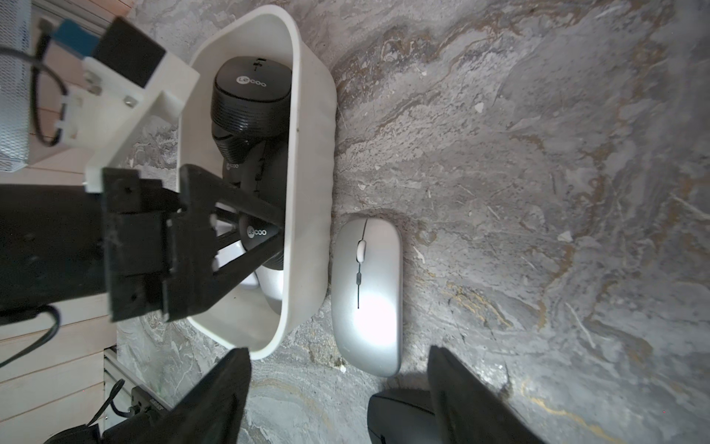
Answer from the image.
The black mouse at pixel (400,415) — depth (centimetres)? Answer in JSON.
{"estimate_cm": 16.4}
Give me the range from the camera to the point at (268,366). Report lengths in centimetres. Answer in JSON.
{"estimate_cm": 27.1}
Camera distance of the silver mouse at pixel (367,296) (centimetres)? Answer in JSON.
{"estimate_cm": 17.8}
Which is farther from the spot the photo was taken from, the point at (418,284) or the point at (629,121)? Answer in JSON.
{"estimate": "point at (418,284)"}
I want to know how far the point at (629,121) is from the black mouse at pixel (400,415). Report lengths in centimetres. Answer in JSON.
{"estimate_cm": 20.1}
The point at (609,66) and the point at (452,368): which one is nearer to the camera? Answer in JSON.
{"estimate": "point at (452,368)"}
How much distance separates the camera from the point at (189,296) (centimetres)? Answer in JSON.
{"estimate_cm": 11.9}
